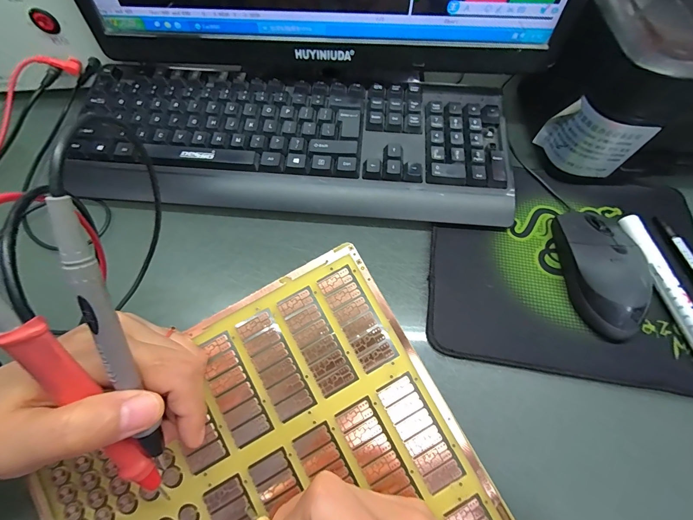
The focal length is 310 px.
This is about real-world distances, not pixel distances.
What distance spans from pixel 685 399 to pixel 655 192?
0.650 ft

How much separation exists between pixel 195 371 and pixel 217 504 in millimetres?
95

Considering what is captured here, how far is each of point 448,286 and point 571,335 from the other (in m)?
0.103

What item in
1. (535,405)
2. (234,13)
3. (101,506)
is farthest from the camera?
(234,13)

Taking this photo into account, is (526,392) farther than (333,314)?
Yes

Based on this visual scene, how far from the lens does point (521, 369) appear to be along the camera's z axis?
242 millimetres

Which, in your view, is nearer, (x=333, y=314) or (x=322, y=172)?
(x=333, y=314)

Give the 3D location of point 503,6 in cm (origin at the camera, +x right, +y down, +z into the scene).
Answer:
(13.4, -21.5, 26.5)

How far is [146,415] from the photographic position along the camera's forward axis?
0.441 feet

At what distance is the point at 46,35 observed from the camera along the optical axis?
0.318 meters

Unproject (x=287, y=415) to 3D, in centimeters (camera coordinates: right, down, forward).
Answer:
(-3.7, 9.8, 19.6)

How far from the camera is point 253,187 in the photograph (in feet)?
0.974

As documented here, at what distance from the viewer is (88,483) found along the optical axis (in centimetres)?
18.8

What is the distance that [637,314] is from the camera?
0.783ft

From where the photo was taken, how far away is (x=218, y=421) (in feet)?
0.638

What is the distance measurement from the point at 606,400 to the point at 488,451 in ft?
0.326

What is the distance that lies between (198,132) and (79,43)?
0.569 ft

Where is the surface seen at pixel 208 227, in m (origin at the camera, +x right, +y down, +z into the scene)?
(-0.131, -0.031, 0.297)

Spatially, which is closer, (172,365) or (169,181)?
(172,365)

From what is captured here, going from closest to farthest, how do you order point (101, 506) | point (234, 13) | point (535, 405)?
point (101, 506) → point (535, 405) → point (234, 13)

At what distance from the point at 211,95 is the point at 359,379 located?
0.314 m

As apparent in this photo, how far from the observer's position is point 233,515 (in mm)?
186

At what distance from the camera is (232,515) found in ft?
0.609
